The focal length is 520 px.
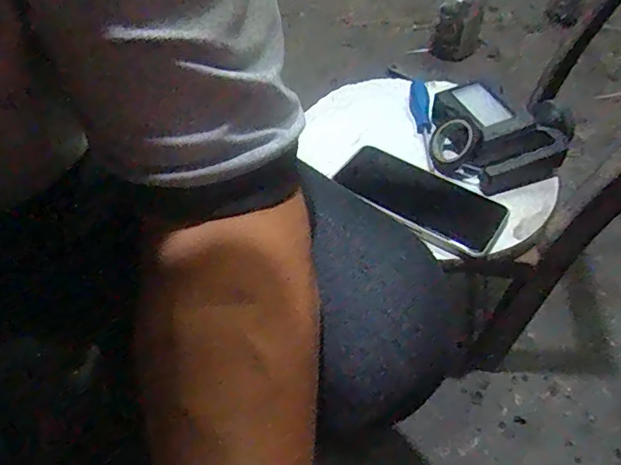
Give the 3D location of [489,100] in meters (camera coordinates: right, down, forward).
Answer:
(0.198, -0.147, 0.576)

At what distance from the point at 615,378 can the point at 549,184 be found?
0.289 metres

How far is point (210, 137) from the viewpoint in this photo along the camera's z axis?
0.195m

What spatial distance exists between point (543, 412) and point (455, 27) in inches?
29.60

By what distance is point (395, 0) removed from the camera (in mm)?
1335

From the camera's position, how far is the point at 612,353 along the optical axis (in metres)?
0.667

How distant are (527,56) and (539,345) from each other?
2.014 ft

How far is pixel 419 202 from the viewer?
53.3cm

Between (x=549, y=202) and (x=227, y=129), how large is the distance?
0.423 m

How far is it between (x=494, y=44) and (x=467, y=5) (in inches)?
6.90

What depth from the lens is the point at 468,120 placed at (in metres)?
0.539

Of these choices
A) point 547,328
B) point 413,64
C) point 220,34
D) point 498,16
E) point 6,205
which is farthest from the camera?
point 498,16

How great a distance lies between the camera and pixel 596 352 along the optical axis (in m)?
0.666

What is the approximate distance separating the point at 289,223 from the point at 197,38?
86 mm

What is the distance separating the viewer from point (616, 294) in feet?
2.374

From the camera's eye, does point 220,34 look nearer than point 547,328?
Yes

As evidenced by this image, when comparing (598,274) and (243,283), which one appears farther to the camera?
(598,274)

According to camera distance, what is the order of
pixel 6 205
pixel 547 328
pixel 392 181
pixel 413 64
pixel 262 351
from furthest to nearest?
1. pixel 413 64
2. pixel 547 328
3. pixel 392 181
4. pixel 6 205
5. pixel 262 351

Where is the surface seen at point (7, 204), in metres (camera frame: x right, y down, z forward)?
(-0.152, -0.014, 0.262)

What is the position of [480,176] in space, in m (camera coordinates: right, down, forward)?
(0.171, -0.057, 0.523)

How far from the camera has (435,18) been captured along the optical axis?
112.3cm

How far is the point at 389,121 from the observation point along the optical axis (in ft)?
1.983

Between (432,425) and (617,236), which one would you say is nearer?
(432,425)
